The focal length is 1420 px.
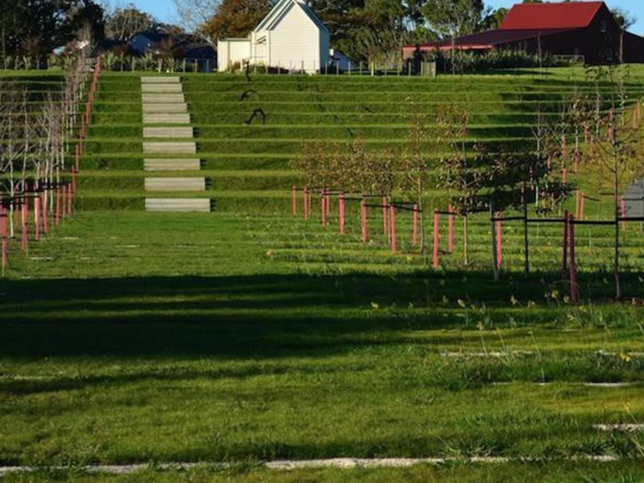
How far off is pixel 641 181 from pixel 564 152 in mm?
20706

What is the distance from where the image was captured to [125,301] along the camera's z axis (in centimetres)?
2472

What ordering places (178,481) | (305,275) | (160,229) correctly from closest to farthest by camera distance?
1. (178,481)
2. (305,275)
3. (160,229)

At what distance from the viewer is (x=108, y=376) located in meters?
16.2

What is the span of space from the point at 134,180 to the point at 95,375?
163 feet

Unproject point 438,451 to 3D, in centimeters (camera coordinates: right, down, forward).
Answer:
(94, 170, 1162)

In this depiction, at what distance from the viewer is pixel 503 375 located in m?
15.5

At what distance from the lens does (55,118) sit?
57.2 metres

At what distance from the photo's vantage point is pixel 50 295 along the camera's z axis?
84.8 feet

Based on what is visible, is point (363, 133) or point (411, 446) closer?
point (411, 446)

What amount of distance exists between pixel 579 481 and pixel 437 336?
9.17m

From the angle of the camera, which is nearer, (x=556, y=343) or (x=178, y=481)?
(x=178, y=481)

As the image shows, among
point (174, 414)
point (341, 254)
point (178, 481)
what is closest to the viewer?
point (178, 481)

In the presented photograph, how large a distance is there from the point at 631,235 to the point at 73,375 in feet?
100

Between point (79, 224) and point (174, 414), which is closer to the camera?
point (174, 414)

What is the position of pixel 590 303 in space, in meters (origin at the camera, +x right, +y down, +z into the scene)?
(4.19, 0.97, 22.15)

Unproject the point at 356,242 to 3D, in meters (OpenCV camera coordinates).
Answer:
(0.96, 0.02, 39.95)

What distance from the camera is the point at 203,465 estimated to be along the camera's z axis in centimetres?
1131

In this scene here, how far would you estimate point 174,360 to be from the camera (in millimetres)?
17533

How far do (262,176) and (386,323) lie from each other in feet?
146

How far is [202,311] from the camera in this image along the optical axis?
23.0 meters

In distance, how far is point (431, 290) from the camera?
85.4 feet

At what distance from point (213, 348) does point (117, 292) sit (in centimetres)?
797
